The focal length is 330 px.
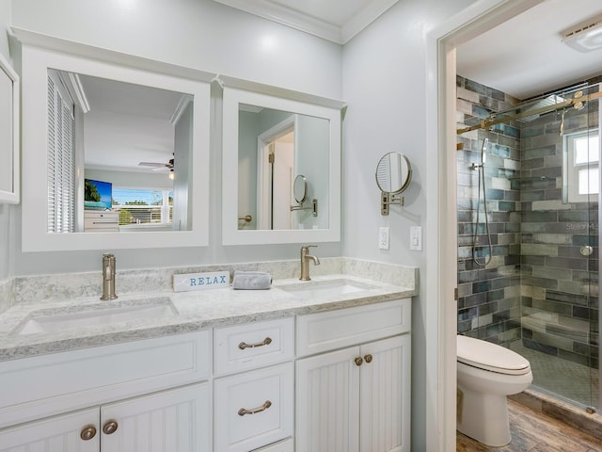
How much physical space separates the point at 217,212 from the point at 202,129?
0.44m

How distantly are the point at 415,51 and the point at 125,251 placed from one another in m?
1.76

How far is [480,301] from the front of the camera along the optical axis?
2.66 metres

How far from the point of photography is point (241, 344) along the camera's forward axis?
1.24 m

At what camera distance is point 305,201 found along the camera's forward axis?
204 centimetres

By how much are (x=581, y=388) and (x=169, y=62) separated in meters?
3.25

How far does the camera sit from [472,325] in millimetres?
2609

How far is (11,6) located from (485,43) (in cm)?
260

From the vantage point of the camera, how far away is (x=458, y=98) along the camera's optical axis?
2.57m

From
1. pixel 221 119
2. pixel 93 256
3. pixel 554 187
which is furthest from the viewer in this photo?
pixel 554 187

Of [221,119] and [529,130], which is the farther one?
[529,130]

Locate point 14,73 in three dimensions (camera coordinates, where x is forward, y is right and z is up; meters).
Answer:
(1.29, -1.13, 0.60)

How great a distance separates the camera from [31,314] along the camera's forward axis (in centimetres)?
125

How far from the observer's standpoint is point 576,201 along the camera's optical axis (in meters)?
2.41

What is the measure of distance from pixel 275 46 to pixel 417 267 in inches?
59.1

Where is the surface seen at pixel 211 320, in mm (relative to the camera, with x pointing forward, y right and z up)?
(1171, -323, -340)

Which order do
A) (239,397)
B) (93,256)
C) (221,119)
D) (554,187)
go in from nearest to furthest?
(239,397)
(93,256)
(221,119)
(554,187)

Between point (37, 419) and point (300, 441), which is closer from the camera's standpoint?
point (37, 419)

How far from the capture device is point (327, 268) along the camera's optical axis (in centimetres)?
209

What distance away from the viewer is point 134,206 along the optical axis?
1578 mm

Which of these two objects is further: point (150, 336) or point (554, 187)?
point (554, 187)

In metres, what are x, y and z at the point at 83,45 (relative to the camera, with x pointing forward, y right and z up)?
(1.42, -0.95, 0.79)

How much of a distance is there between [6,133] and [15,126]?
114mm
